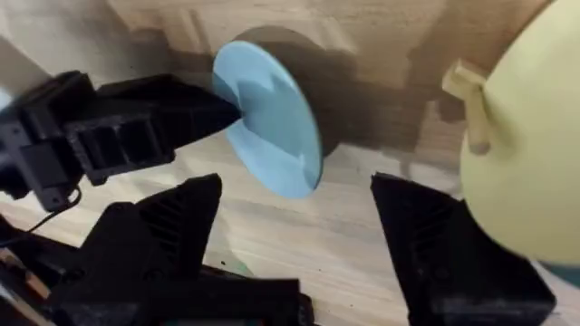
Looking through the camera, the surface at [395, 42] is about 193 mm away.
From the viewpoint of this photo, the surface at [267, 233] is 359 mm away.
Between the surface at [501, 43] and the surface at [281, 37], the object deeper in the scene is the surface at [281, 37].
